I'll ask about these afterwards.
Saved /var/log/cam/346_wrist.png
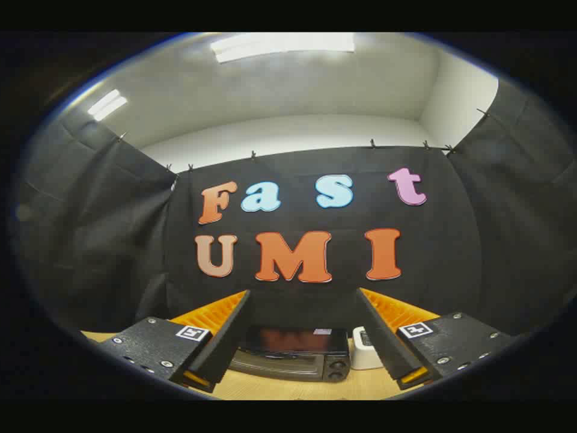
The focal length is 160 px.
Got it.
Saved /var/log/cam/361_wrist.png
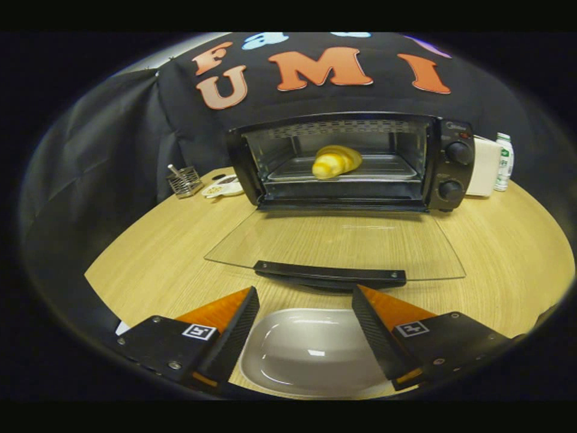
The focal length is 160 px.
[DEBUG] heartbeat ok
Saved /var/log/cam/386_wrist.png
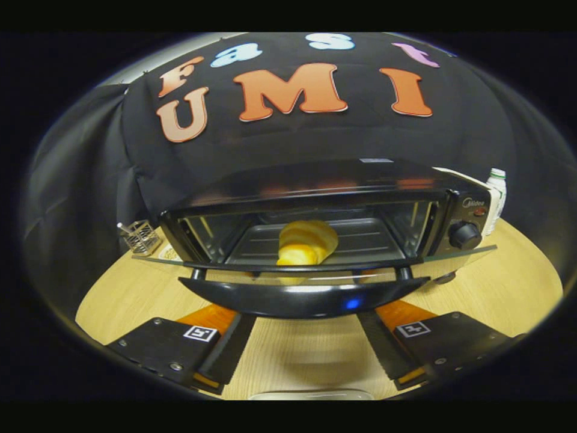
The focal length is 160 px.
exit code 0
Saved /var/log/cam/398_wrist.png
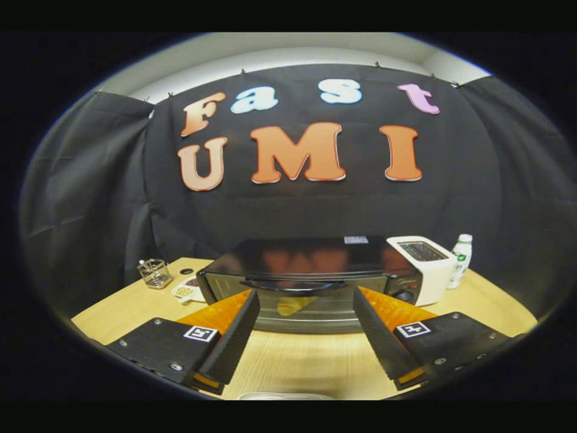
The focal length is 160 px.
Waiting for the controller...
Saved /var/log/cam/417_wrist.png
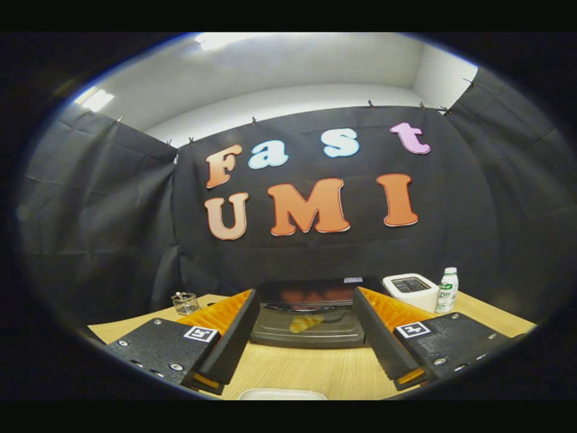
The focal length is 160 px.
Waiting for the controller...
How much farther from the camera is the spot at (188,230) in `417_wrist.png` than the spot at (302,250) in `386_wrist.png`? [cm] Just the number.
82.1
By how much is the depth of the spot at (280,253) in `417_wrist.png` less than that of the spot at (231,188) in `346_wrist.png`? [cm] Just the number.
19.9
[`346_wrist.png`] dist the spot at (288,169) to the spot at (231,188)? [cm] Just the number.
46.7
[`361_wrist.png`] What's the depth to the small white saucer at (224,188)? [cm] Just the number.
46.9
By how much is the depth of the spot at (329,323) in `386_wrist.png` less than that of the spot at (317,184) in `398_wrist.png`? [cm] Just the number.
57.0
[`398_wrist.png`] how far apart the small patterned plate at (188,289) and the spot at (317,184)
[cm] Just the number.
75.8
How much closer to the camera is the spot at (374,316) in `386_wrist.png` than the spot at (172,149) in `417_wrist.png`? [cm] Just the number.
94.6
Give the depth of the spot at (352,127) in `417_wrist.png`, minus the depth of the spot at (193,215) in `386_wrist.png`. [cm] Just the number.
71.8
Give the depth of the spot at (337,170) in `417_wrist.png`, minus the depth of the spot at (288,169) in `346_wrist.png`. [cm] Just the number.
-20.2
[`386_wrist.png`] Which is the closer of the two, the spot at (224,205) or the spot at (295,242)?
spot at (224,205)
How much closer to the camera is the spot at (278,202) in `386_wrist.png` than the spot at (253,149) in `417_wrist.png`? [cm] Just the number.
90.2
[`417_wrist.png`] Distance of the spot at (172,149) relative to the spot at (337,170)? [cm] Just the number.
143.5
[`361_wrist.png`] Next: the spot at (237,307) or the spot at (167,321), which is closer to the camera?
spot at (167,321)
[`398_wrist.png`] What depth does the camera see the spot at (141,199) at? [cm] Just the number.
66.9
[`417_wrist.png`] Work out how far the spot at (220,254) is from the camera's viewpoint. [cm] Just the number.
104.1
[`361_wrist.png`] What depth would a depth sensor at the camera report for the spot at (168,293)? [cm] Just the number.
18.6
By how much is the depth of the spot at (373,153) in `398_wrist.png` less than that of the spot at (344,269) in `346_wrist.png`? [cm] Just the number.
16.6
